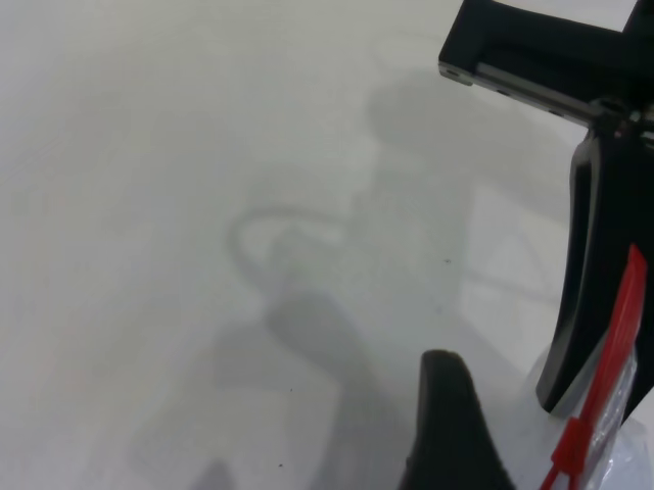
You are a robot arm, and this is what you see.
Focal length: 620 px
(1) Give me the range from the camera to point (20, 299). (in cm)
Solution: It's roughly 26.2 cm from the lens.
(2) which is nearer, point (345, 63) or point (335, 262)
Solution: Should be point (335, 262).
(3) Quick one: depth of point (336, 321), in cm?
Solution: Around 30.2 cm.
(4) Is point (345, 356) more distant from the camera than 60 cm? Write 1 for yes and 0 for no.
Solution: 0
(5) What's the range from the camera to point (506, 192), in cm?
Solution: Roughly 38.0 cm from the viewpoint.
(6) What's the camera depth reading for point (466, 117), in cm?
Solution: Roughly 39.6 cm.
